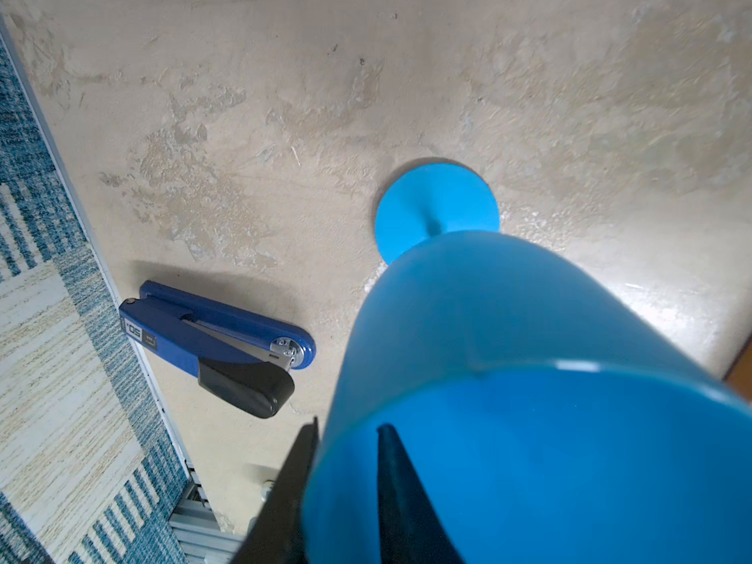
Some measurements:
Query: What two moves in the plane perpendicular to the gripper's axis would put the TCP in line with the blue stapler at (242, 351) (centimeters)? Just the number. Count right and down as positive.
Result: [-8.1, 8.4]
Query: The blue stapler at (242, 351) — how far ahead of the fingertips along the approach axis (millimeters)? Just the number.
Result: 129
